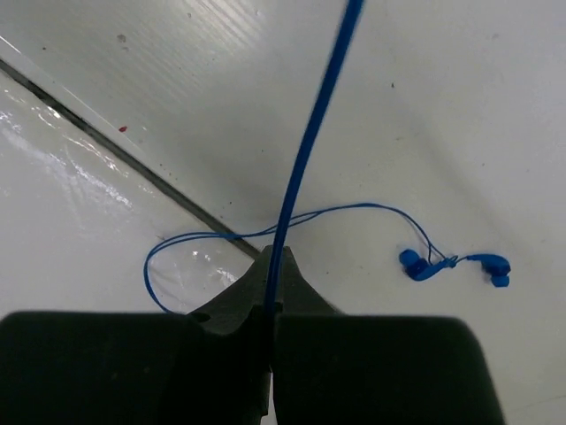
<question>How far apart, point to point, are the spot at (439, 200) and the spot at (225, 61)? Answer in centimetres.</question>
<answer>15.9 cm</answer>
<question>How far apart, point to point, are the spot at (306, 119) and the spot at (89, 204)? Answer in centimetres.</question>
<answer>13.0 cm</answer>
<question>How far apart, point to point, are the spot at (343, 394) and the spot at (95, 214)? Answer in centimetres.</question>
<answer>20.0 cm</answer>
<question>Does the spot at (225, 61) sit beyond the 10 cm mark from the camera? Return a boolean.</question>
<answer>true</answer>
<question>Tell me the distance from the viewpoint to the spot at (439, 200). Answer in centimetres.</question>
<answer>23.1 cm</answer>
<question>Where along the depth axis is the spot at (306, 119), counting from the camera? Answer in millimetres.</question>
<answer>200 mm</answer>
